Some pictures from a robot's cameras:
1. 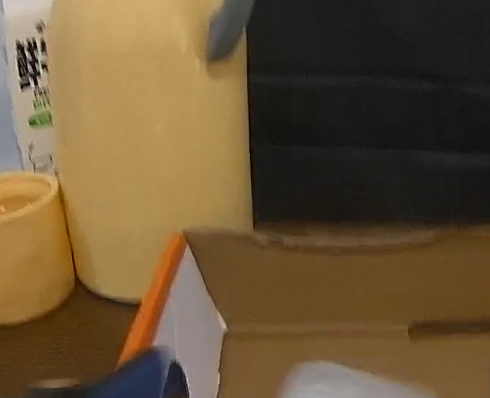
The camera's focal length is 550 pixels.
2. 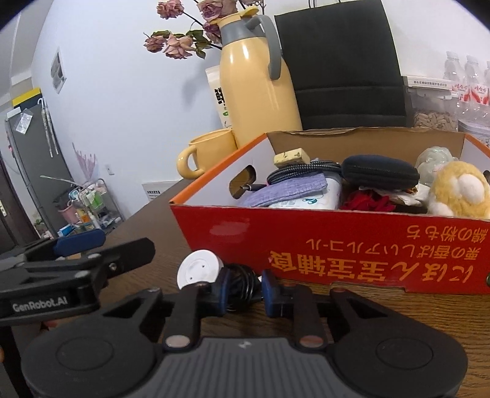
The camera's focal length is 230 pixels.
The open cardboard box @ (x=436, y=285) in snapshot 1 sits 307 mm from the camera.
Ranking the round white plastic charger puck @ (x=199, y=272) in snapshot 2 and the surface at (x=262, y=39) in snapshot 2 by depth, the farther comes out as the surface at (x=262, y=39) in snapshot 2.
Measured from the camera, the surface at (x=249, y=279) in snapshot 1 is 314 mm away.
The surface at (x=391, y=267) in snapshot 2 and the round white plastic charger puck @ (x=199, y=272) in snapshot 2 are 133 mm apart.
